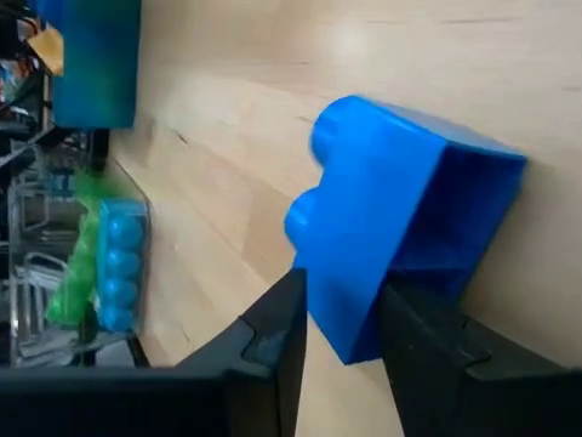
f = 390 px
The z-distance from the camera to the spot at <329, 49> is 13.7 centimeters.
Comparing the spot at <426, 105> and the block located at <399, 225>, the smaller distance from the camera belongs to the block located at <399, 225>.
From the viewpoint of this photo, the spot at <354, 325> is 9.2 centimeters away.
From the look of it, the spot at <391, 311> is 8.8 centimeters from the camera.
The spot at <296, 66> lies at roughly 15.3 centimeters from the camera.
Measured from the camera, the spot at <501, 322> is 8.9 centimeters away.
The segment joining the spot at <391, 311> and the block located at <399, 225> has a length of 2.1 centimeters.
The spot at <577, 79> sits 7.6 centimeters from the camera.
